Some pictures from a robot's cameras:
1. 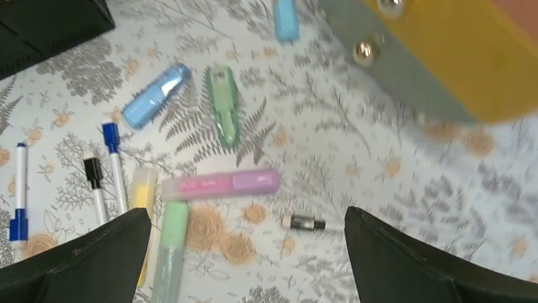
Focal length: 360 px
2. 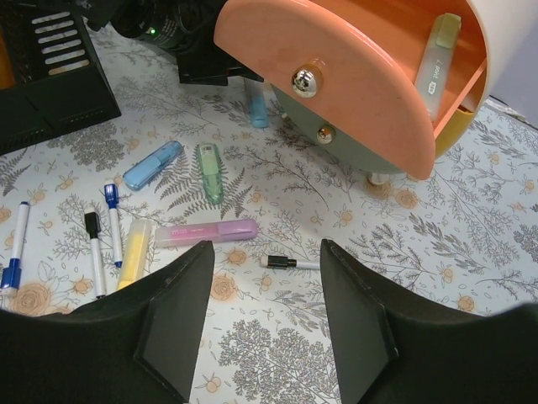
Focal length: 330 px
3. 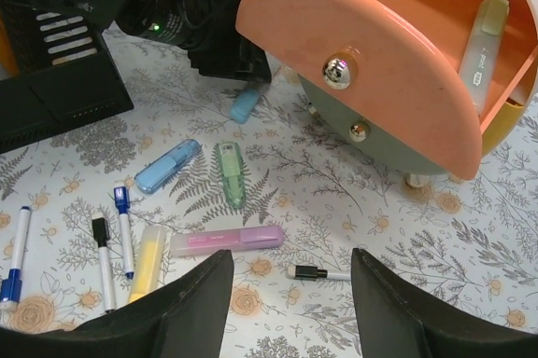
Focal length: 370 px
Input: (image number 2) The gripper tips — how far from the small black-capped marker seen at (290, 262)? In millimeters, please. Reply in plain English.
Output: It's 237mm.
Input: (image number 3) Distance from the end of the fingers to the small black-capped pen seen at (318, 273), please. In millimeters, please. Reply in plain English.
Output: It's 236mm.
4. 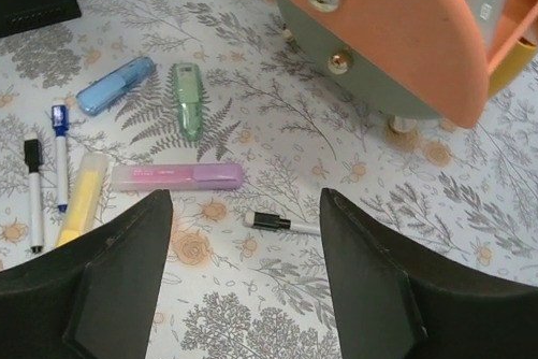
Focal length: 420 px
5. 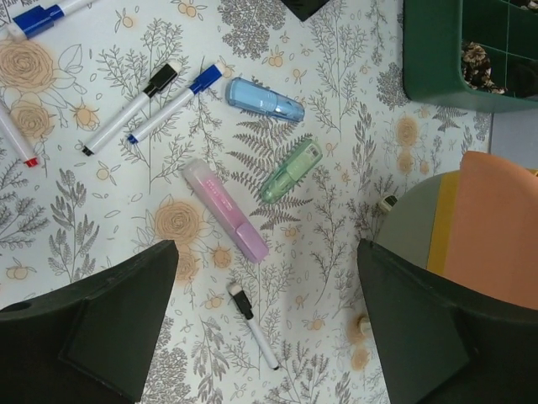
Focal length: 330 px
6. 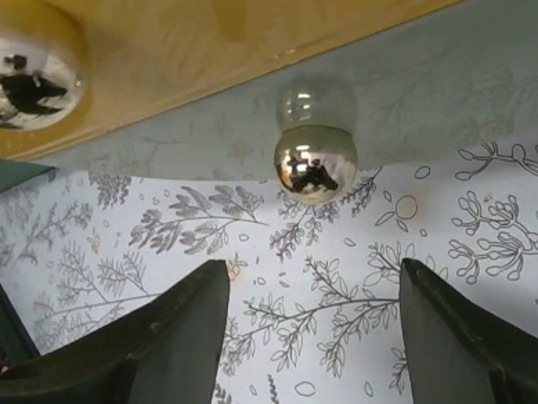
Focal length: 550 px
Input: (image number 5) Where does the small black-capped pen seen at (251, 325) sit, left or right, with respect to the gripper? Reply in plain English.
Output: Left!
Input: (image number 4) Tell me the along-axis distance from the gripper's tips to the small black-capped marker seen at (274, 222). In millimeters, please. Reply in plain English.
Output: I'd say 107mm.
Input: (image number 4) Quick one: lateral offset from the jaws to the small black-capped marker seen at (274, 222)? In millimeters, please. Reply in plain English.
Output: 24mm to the right, approximately.
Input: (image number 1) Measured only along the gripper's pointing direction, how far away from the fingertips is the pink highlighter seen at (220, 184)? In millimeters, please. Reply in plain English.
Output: The pink highlighter seen at (220, 184) is 135mm ahead.
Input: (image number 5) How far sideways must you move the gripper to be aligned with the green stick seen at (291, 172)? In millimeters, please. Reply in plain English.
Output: Should be 23mm to the right.
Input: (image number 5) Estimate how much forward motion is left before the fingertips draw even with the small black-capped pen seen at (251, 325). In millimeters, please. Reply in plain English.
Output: About 42mm along the axis.
